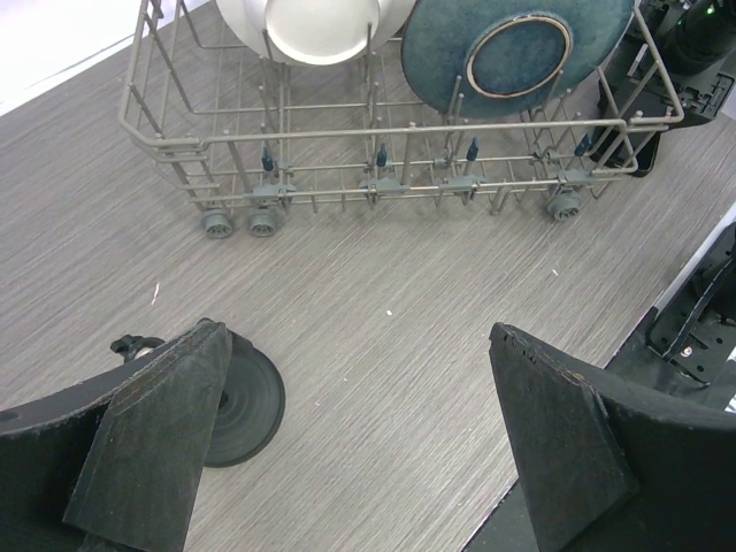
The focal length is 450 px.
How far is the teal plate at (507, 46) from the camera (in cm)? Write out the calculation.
Actual size ≈ 19.7 cm
Edge pixels: (401, 59), (604, 59)
Size in the image = 604 - 401 = 203 px
Distance = focal length × actual size / size in the image = 450 × 19.7 / 203 = 43.7 cm
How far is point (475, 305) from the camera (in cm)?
46.7
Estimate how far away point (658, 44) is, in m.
0.467
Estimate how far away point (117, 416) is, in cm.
8.2
